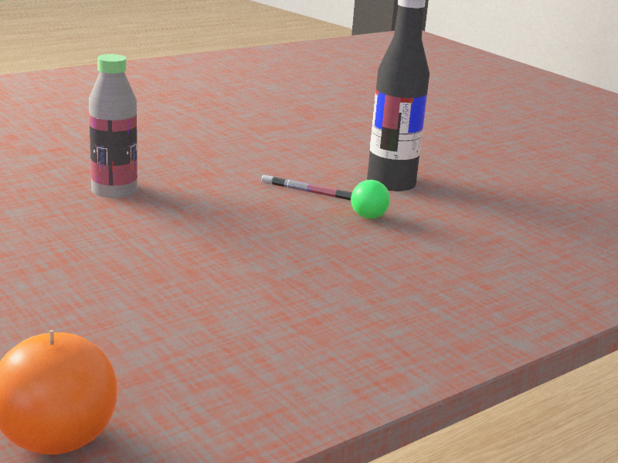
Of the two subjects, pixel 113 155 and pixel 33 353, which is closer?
pixel 33 353

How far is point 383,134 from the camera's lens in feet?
3.619

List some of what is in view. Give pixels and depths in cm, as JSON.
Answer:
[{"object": "pencil", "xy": [307, 187], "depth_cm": 110.1}, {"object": "bottle", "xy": [113, 130], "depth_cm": 101.8}]

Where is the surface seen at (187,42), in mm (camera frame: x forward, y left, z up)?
(4571, 587, 915)

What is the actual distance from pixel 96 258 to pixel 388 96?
38.5 centimetres

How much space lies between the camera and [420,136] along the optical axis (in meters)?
1.115

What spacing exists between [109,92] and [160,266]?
0.216m

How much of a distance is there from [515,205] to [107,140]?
0.473 metres

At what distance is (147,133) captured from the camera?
1251 mm

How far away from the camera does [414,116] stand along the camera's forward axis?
1.092 metres

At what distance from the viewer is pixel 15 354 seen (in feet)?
2.054

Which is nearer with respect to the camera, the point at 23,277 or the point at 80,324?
the point at 80,324

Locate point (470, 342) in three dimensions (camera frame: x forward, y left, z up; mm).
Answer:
(821, -140, -96)

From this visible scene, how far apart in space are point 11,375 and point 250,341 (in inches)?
9.16

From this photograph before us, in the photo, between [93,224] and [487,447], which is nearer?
[93,224]

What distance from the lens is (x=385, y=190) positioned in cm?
103.0

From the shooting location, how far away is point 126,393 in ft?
2.352

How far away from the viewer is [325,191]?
3.591 ft
